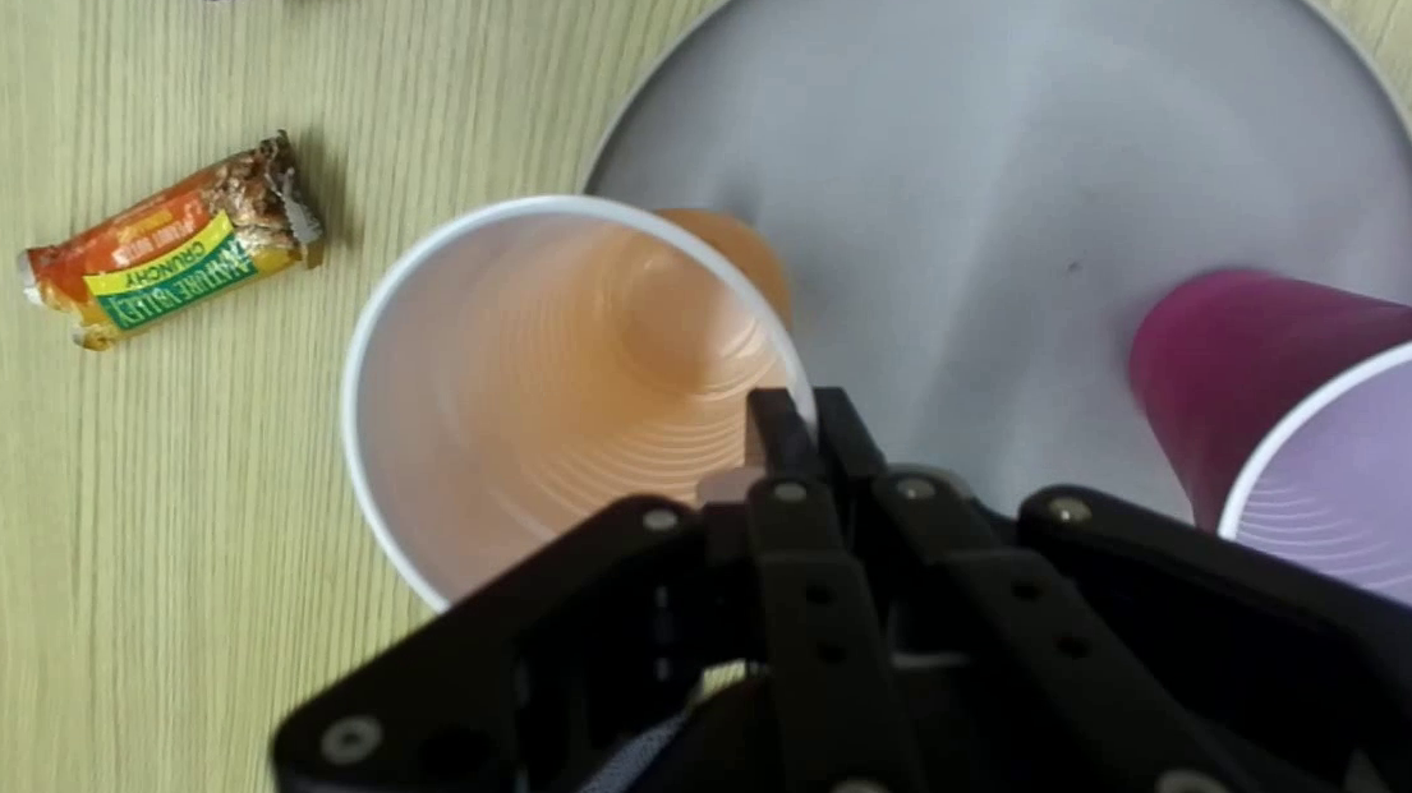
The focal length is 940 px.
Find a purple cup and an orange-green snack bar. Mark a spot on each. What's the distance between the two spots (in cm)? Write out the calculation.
Purple cup: pixel (1237, 374), depth ≈ 20.2 cm
Orange-green snack bar: pixel (175, 245), depth ≈ 33.4 cm
Difference in the image plane ≈ 29.6 cm
Depth difference = 33.4 - 20.2 = 13.2 cm
Total distance = √(difference in the image plane² + depth difference²) = √(29.6² + 13.2²) = 32.4 cm
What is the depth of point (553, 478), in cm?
22.0
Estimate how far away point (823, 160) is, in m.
0.301
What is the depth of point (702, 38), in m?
0.299
